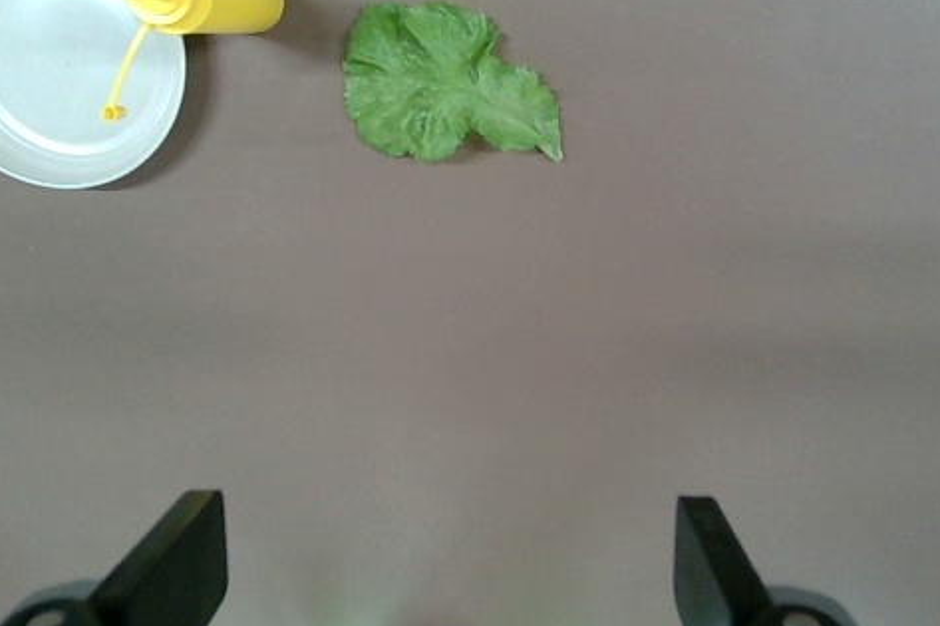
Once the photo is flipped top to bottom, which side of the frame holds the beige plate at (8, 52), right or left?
Left.
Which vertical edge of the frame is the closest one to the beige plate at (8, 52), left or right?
Left.
